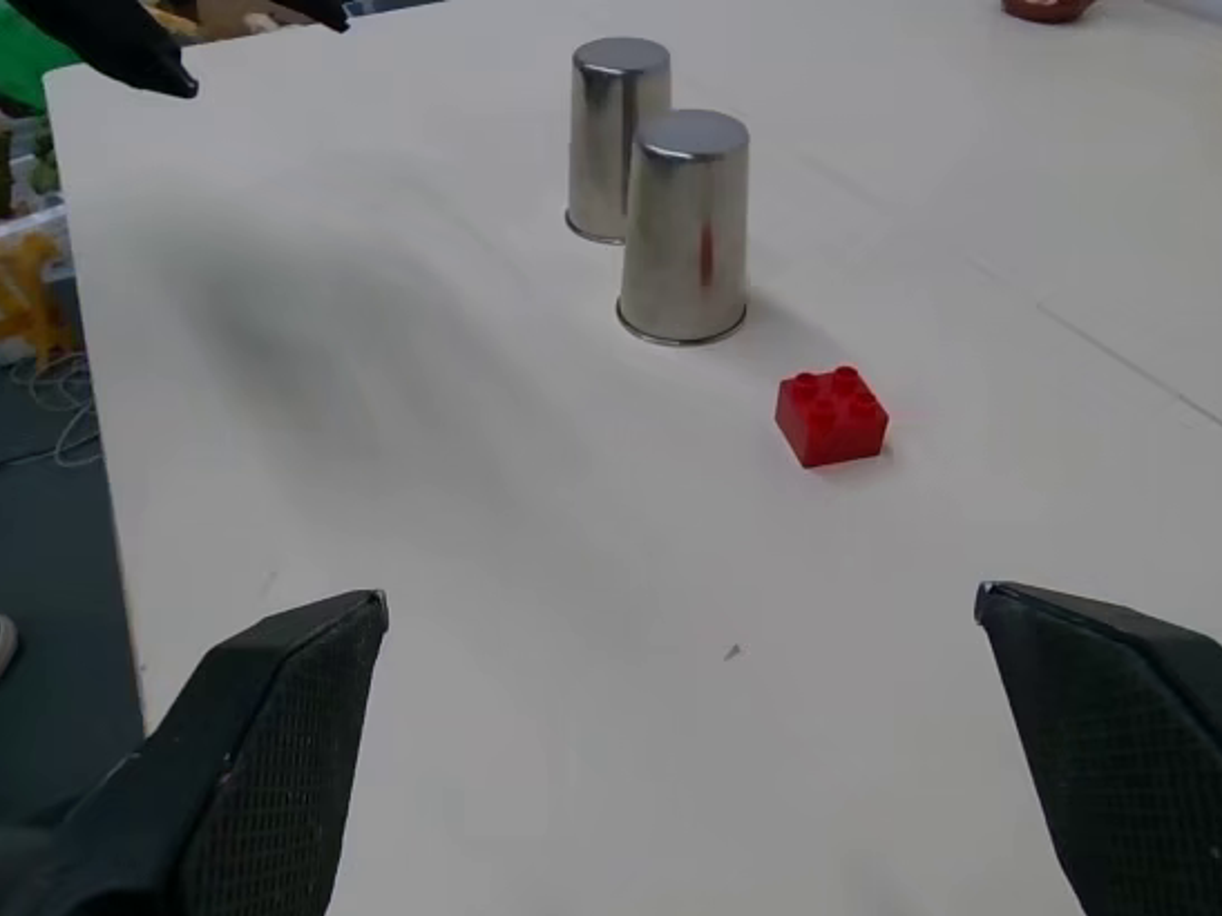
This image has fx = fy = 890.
<question>width of the small silvery steel cup at pixel (x=684, y=258)? Use centimeters. A rough figure will do.</question>
<answer>5</answer>
<question>how big is the small silvery steel cup at pixel (x=684, y=258) lengthwise
Use centimeters. A rough figure will do.</question>
<answer>9</answer>
<question>In this picture, how far from the camera is the small silvery steel cup at pixel (x=684, y=258)? Use centimeters. A rough figure will do.</question>
<answer>35</answer>
